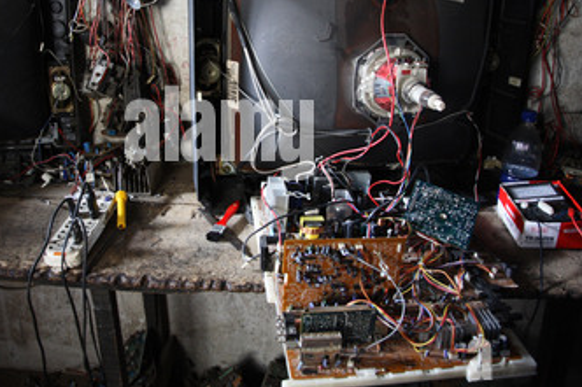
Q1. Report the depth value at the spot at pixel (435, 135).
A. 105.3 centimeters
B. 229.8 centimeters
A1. A

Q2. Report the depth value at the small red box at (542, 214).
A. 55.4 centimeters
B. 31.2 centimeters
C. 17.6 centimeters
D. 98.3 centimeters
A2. D

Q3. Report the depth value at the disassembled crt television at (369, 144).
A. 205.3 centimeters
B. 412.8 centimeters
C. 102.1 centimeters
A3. C

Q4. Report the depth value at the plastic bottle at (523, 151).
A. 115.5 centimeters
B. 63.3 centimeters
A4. A

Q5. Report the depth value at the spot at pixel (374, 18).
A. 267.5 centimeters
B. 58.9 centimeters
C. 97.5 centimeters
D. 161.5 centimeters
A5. C

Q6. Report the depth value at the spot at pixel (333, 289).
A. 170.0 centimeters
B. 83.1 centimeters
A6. B

